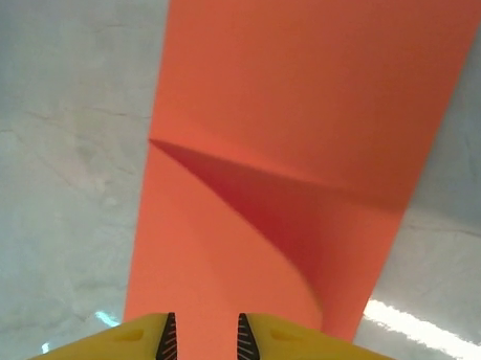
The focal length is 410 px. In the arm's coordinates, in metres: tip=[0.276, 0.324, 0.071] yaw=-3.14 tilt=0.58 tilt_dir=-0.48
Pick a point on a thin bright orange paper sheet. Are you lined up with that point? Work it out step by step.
Thin bright orange paper sheet: at (318, 41)
Where the gripper would land: (291, 249)
Offset right in the picture ≈ 0.007 m
Offset up in the picture ≈ 0.069 m
Picture right, in the arm's axes = (cos(yaw), sin(yaw)) = (cos(-3.14), sin(-3.14)) = (-1.000, -0.002)
Picture up, in the arm's axes = (-sin(yaw), cos(yaw)) = (0.002, -1.000)
Move = offset right · picture right + offset up · picture up = 0.007 · (-1.000, -0.002) + 0.069 · (0.002, -1.000) = (-0.007, -0.069) m
Goal = tip + move = (0.276, 0.324) + (-0.007, -0.069) = (0.269, 0.255) m
Length of the move = √((-0.007)² + (-0.069)²) = 0.069 m
Lined up (within 0.02 m)? 0.069 ≥ 0.02, so no
